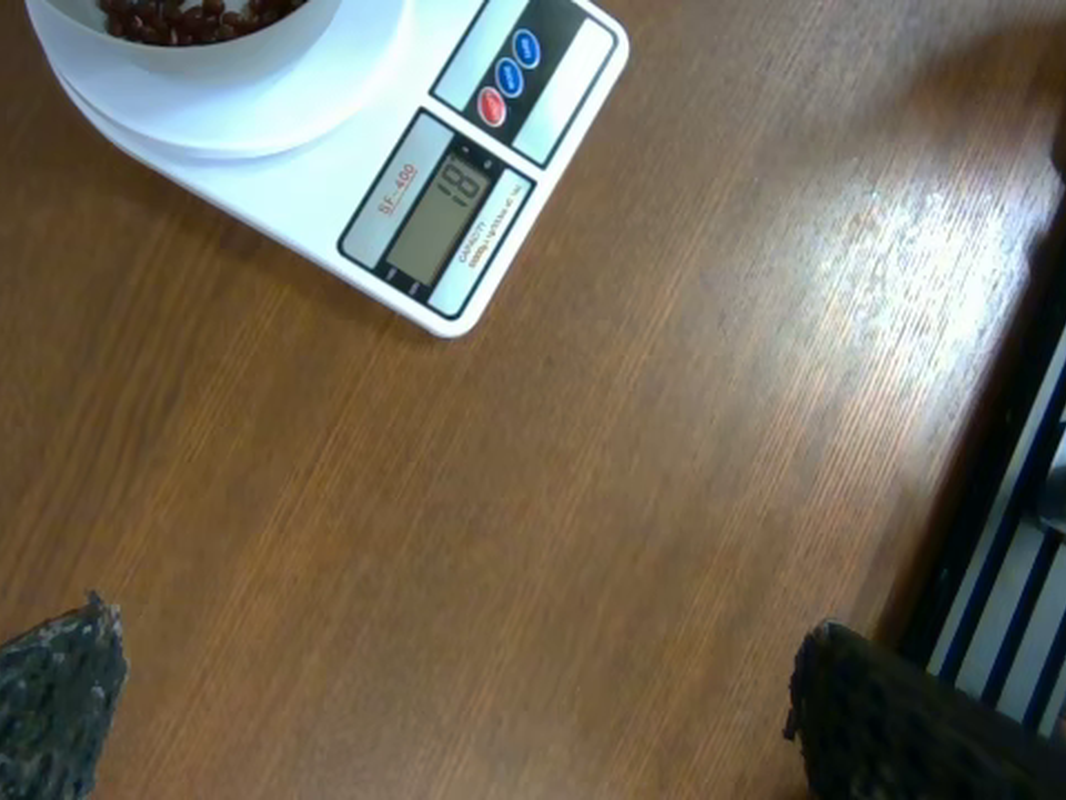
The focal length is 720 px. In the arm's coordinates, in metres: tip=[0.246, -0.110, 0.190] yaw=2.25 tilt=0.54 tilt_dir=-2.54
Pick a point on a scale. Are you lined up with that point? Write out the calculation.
Scale: pixel (387, 152)
Where the gripper would land: (442, 524)
Error right in the picture ≈ -0.024 m
Error up in the picture ≈ 0.147 m
Picture right, in the arm's axes = (cos(yaw), sin(yaw)) = (cos(2.25), sin(2.25)) = (-0.628, 0.778)
Picture up, in the arm's axes = (-sin(yaw), cos(yaw)) = (-0.778, -0.628)
Move = error right × picture right + error up × picture up = -0.024 × (-0.628, 0.778) + 0.147 × (-0.778, -0.628) = (-0.099, -0.111) m
New position = tip + move = (0.246, -0.110) + (-0.099, -0.111) = (0.147, -0.221) m
Distance to move = √((-0.099)² + (-0.111)²) = 0.149 m
Lined up (within 0.02 m)? 0.149 ≥ 0.02, so no
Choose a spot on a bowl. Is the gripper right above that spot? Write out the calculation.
Bowl: pixel (254, 56)
Where the gripper would land: (442, 524)
Error right in the picture ≈ -0.065 m
Error up in the picture ≈ 0.157 m
Picture right, in the arm's axes = (cos(yaw), sin(yaw)) = (cos(2.25), sin(2.25)) = (-0.628, 0.778)
Picture up, in the arm's axes = (-sin(yaw), cos(yaw)) = (-0.778, -0.628)
Move = error right × picture right + error up × picture up = -0.065 × (-0.628, 0.778) + 0.157 × (-0.778, -0.628) = (-0.081, -0.149) m
New position = tip + move = (0.246, -0.110) + (-0.081, -0.149) = (0.165, -0.259) m
Distance to move = √((-0.081)² + (-0.149)²) = 0.170 m
Lined up (within 0.02 m)? 0.170 ≥ 0.02, so no
